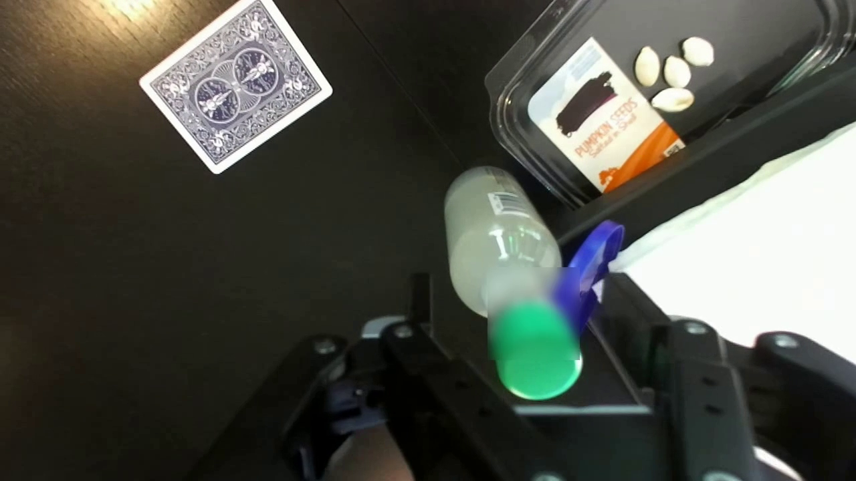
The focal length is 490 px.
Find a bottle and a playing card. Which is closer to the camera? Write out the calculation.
Bottle: pixel (503, 248), depth: about 17.9 cm
Playing card: pixel (239, 82), depth: about 27.4 cm
Comparison: 17.9 < 27.4
Closer to the camera: bottle
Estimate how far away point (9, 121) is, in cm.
28.5
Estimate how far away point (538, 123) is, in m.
0.28
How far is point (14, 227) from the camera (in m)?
0.31
